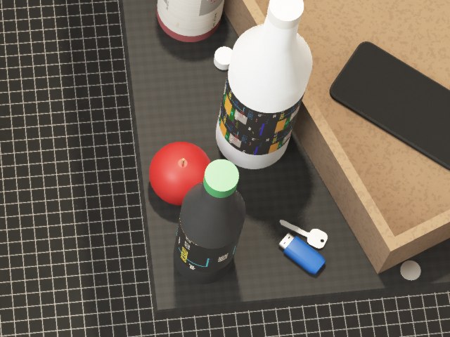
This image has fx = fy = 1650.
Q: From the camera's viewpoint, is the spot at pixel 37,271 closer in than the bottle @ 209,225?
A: no
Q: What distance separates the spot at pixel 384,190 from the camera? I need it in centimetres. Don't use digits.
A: one hundred sixty-nine centimetres
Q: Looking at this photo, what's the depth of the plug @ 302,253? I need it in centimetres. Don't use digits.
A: one hundred sixty-five centimetres
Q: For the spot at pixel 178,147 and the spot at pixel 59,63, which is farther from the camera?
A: the spot at pixel 59,63
